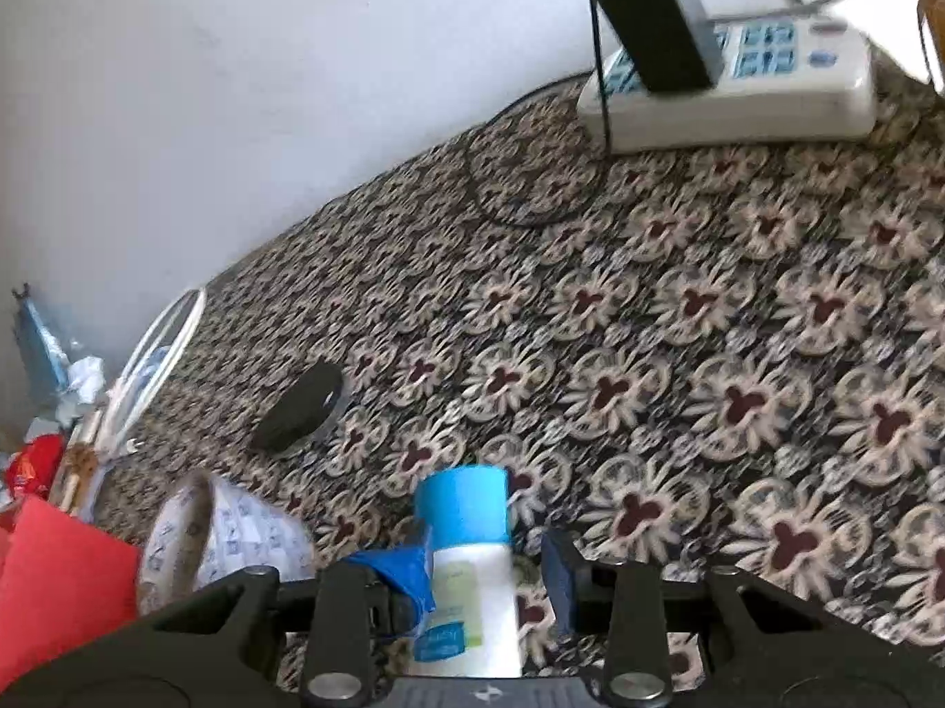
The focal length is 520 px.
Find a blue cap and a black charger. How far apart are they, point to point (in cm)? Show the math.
Blue cap: at (462, 504), depth ~ 16.7 cm
Black charger: at (662, 24), depth ~ 16.7 cm
Offset across the image ~ 21.3 cm
Depth offset = 16.7 - 16.7 = 0.0 cm
Distance = sqrt(offset across the image**2 + depth offset**2) = sqrt(21.3**2 + 0.0**2) = 21.3 cm
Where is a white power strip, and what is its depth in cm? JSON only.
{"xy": [796, 80], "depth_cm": 16.3}
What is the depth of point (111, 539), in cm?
20.5
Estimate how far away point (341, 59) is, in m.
0.344
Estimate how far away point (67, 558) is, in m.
0.180
